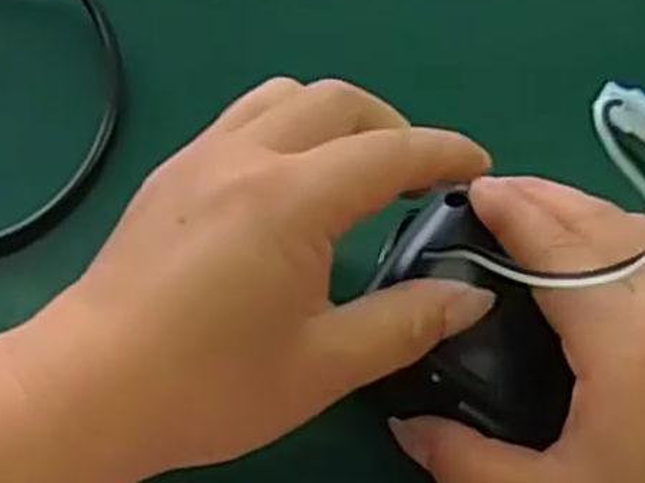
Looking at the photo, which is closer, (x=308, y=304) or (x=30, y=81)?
(x=308, y=304)

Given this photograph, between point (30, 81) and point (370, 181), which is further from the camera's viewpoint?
point (30, 81)

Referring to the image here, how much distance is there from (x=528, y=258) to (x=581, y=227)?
2.3 centimetres

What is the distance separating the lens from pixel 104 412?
0.220m

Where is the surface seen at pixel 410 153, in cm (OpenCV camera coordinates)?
(2.2, -2.3, 24.4)

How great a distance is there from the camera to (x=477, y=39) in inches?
15.31

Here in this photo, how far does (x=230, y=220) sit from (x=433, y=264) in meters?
0.092

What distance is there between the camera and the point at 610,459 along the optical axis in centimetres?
24.2

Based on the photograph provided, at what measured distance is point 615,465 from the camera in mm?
242

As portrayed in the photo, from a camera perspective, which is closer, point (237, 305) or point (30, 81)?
point (237, 305)

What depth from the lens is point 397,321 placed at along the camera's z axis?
0.244 meters

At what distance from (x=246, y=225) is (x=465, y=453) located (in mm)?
99

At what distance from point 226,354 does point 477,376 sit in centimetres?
8.8

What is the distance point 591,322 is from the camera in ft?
0.818

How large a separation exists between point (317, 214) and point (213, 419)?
0.179 feet

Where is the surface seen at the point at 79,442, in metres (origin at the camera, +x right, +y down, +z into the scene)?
(-0.056, 0.046, 0.220)

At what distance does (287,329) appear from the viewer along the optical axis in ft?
0.741

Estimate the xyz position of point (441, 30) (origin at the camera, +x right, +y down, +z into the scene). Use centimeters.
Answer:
(4.8, -8.7, 38.9)

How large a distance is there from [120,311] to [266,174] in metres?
0.047

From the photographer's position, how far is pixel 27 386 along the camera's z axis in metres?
0.217

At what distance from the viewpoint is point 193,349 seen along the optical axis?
8.75 inches
